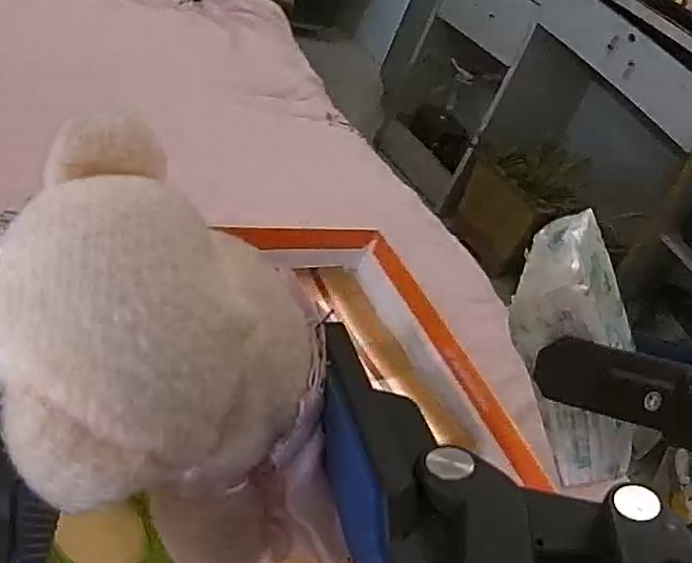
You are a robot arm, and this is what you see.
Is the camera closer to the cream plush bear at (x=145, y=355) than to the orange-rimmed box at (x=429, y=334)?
yes
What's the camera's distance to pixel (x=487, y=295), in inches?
19 inches
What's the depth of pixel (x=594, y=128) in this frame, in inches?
64 inches
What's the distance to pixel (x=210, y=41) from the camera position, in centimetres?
61 centimetres
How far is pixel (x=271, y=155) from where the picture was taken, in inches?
19 inches
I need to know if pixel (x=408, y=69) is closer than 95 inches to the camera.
yes
